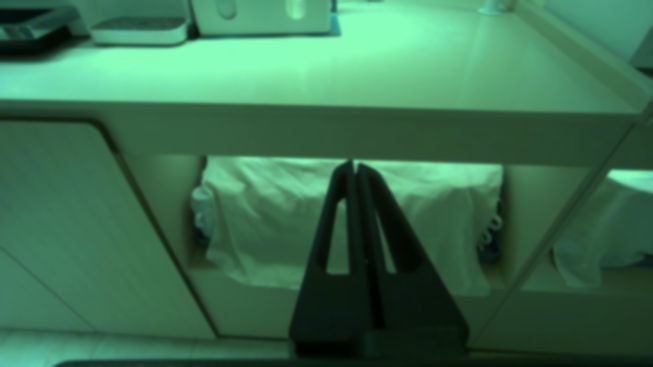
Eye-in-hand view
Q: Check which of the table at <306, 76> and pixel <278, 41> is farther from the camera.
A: Of the table at <306, 76> and pixel <278, 41>, the more remote from the camera is pixel <278, 41>.
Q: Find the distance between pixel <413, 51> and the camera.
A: Pixel <413, 51> sits 0.635 m from the camera.
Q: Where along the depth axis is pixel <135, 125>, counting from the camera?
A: The distance from the camera to pixel <135, 125> is 0.530 m.
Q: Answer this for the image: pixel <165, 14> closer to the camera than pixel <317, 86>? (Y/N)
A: N.
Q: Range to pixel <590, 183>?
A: Pixel <590, 183> appears at a camera distance of 0.569 m.
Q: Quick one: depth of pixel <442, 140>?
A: Along the camera's viewing axis, pixel <442, 140> is 0.514 m out.
